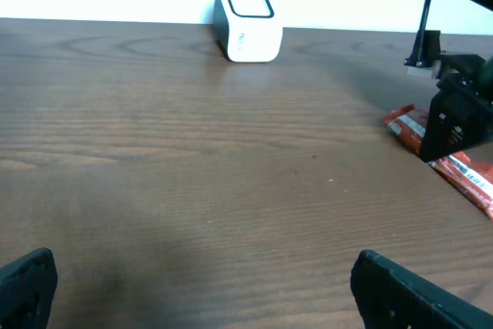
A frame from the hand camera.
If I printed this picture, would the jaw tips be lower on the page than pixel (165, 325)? no
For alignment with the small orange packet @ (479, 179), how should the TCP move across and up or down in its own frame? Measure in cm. 29.6 to the right, then 9.4 down
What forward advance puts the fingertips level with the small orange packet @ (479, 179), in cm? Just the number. 21.6
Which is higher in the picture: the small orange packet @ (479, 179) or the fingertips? the small orange packet @ (479, 179)
